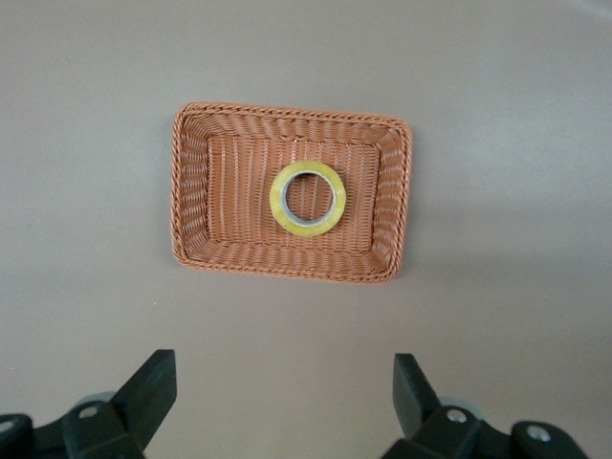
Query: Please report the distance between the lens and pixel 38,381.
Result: 65.9 cm or so.
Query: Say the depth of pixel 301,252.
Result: 60.2 cm.
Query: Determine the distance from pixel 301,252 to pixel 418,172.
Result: Just about 22.6 cm.
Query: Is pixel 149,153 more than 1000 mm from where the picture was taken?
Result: no
